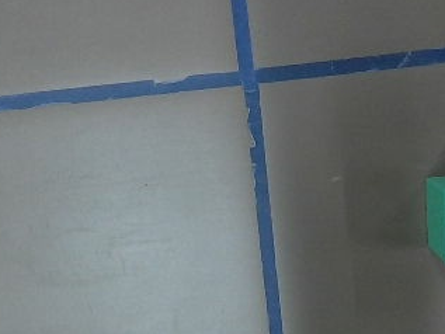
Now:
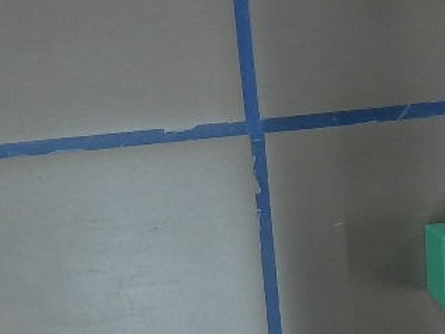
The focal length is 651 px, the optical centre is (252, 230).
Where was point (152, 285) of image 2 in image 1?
[144, 243]
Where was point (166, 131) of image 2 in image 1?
[156, 82]
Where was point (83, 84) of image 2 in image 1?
[68, 33]
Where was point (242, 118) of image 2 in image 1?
[235, 68]
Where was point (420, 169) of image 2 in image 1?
[421, 120]
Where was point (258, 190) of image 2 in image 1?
[253, 143]
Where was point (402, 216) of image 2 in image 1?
[402, 170]
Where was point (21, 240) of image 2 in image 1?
[8, 198]
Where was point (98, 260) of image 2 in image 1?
[89, 218]
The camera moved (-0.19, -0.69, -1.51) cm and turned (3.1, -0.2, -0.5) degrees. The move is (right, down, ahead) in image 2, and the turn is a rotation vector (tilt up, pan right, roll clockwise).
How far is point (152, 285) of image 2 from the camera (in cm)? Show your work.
Same point in image 1: (144, 243)
Lens distortion: small
With the camera's turn undone = (144, 243) rotated by (-3.1, 0.2, 0.5) degrees = (146, 277)
Disparity in y = 277 - 285 = -8 px, too small to triangulate
Depth: about 47.4 cm
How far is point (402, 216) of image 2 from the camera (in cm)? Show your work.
Same point in image 1: (402, 170)
Lens distortion: small
With the camera's turn undone = (402, 170) rotated by (-3.1, 0.2, 0.5) degrees = (404, 207)
Disparity in y = 207 - 216 = -9 px, too small to triangulate
Depth: about 46.2 cm
